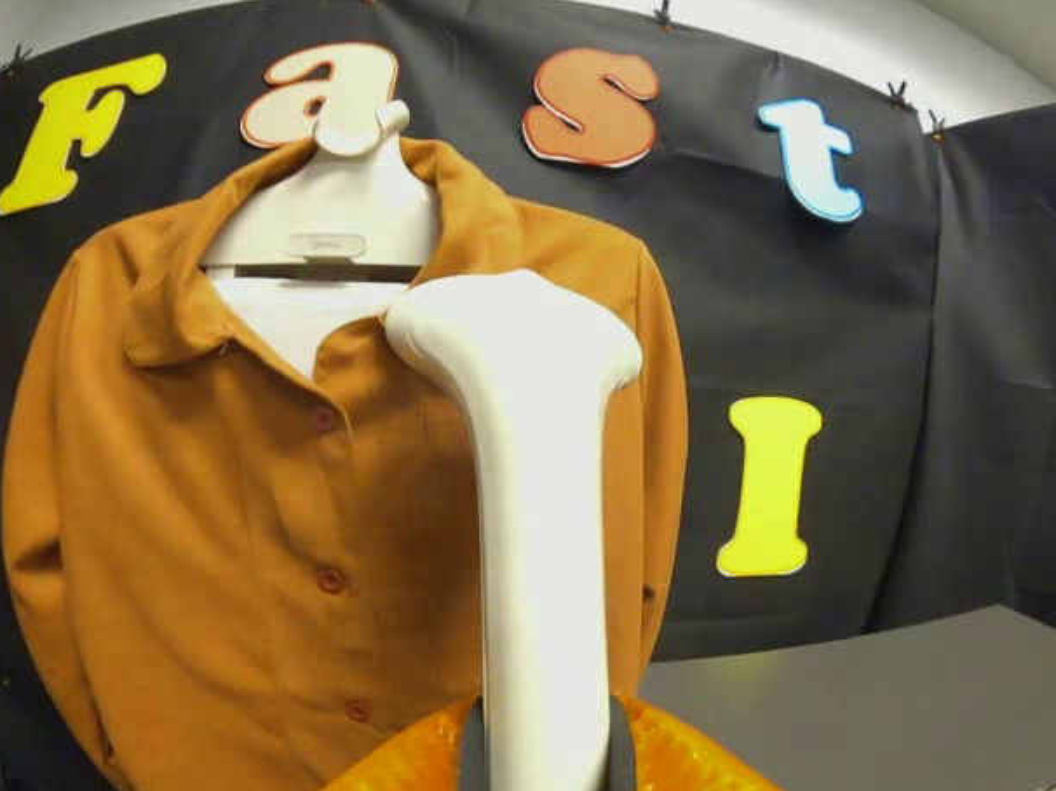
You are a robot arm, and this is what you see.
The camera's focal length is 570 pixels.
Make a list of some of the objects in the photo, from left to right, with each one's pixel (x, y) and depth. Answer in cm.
white garment hanger: [354, 211], 29.5 cm
yellow letter: [361, 77], 60.9 cm
yellow letter: [776, 432], 79.6 cm

